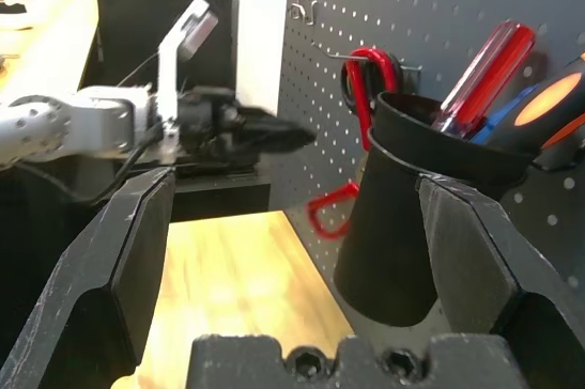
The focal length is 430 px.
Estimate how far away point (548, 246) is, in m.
0.245
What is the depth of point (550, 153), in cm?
23.6
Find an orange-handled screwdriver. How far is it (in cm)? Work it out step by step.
Pixel: (565, 100)
Edges: (541, 84), (573, 130)
Apparent span = √((573 - 541)² + (130 - 84)²) = 56 px
Physical span ≈ 2.5 cm
Depth = focal length · physical span / apparent span = 430 · 2.5 / 56 = 19.2 cm
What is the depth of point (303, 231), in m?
0.613
